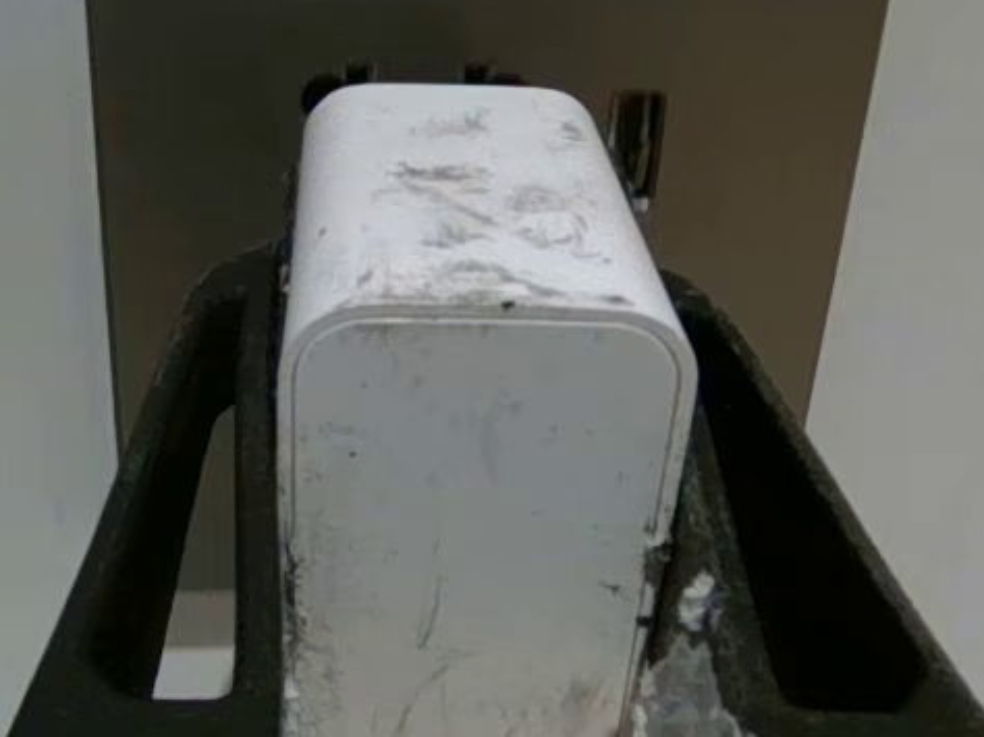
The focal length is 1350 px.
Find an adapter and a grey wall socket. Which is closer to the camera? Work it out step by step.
Adapter: at (482, 526), depth ≈ 9.9 cm
Grey wall socket: at (791, 129), depth ≈ 15.8 cm
Depths: 9.9 < 15.8
Answer: adapter
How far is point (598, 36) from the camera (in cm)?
15.2
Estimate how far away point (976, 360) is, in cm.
18.0
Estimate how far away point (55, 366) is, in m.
0.180
